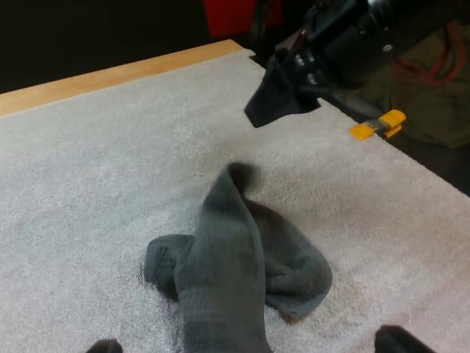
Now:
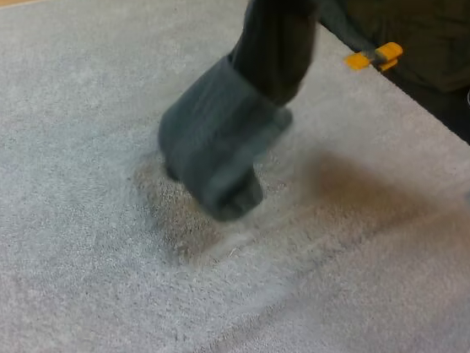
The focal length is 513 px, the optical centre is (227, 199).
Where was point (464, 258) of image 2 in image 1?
out of view
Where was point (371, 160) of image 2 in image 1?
[385, 227]
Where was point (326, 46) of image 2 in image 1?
[330, 120]
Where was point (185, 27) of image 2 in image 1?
[195, 114]
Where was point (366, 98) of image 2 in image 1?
[374, 166]
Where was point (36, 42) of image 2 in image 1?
[58, 141]
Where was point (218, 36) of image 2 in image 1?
[227, 120]
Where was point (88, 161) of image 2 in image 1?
[110, 251]
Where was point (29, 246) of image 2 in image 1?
[57, 341]
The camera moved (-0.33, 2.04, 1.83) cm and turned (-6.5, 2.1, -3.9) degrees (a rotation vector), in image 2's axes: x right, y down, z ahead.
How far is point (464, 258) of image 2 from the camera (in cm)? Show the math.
Same point in image 1: out of view, so can't triangulate
Depth by eye ~ 51.4 cm
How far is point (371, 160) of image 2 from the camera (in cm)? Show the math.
Same point in image 1: (385, 227)
Lens distortion: small
Without the rotation = (385, 227) rotated by (6.5, -2.1, 3.9) degrees = (364, 179)
Disparity in y = 179 - 160 = 19 px
Pixels from centre = 179 - 199 = -20 px
Depth = (focal length * move down - pixels from centre * move ahead) / disparity = (513 * 2.04 - (-20) * 1.83) / 19 = (1046.52 - (-36.6)) / 19 = 1083.12 / 19 = 57.0 cm
